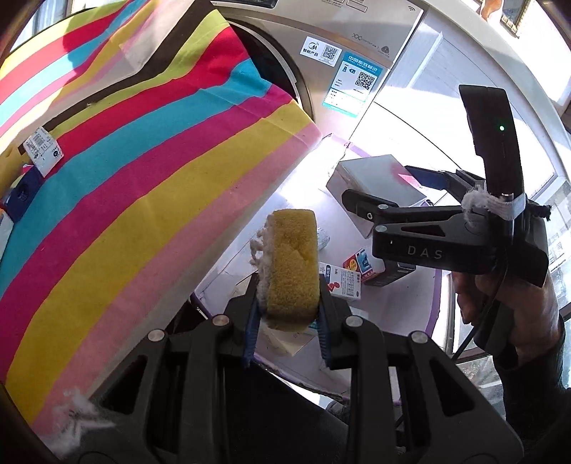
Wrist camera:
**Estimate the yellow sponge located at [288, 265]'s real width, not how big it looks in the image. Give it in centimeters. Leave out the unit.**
2.9

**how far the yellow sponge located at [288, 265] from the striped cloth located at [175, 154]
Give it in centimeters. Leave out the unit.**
14.5

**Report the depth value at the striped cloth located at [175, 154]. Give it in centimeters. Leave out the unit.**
17.0

